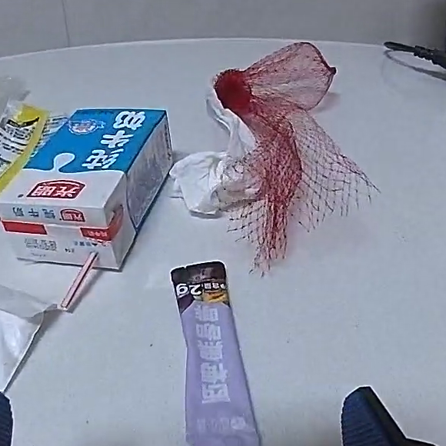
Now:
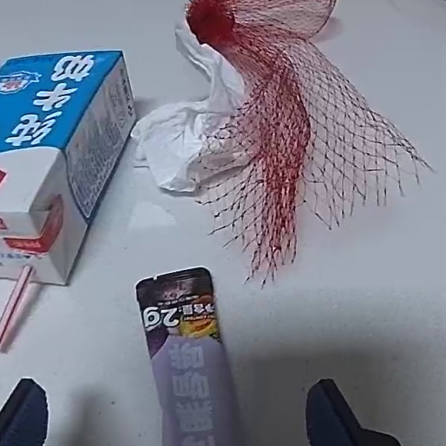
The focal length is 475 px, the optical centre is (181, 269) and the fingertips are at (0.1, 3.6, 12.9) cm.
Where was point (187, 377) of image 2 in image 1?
[205, 326]
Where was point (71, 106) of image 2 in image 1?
[130, 146]
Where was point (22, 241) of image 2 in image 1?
[94, 230]
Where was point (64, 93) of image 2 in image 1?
[123, 137]
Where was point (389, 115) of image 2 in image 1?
[367, 166]
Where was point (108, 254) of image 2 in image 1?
[150, 253]
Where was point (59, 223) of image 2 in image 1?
[119, 224]
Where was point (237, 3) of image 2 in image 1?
[254, 79]
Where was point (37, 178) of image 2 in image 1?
[108, 189]
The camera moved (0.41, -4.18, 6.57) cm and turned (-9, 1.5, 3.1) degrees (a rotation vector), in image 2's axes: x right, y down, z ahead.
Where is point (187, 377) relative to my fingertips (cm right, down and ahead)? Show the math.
In image 1: (205, 326)
Lens distortion: small
With the camera's turn undone = (205, 326) rotated by (9, -1.5, -3.1) degrees = (193, 250)
Parallax in y = 250 - 377 = -127 px
Pixels from centre = 250 - 269 = -19 px
Depth = (focal length · move down - pixels from centre · move ahead) / parallax = (475 · (-4.18) - (-19) · 6.57) / (-127) = (-1985.5 - (-124.83)) / (-127) = -1860.67 / (-127) = 14.7 cm
Right of the camera = (x - centre x) · depth / focal length = (187 - 181) · 14.7 / 475 = 0.2 cm
Down from the camera = (y - centre y) · depth / focal length = (377 - 269) · 14.7 / 475 = 3.3 cm
Offset = (right, down, depth) - fingertips = (0.2, 3.3, 14.7) - (0.1, 3.6, 12.9) = (0.1, -0.3, 1.8) cm
Between the fingers? no
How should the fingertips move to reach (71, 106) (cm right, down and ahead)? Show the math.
In image 1: (130, 146)
Lens distortion: too large to triangulate
Estimated depth ≈ 17.7 cm
Right of the camera ≈ -4.4 cm
Down from the camera ≈ -6.5 cm
Offset = (right, down, depth) - fingertips = (-4.4, -6.5, 17.7) - (0.1, 3.6, 12.9) = (-4.5, -10.1, 4.8) cm
Between the fingers? no
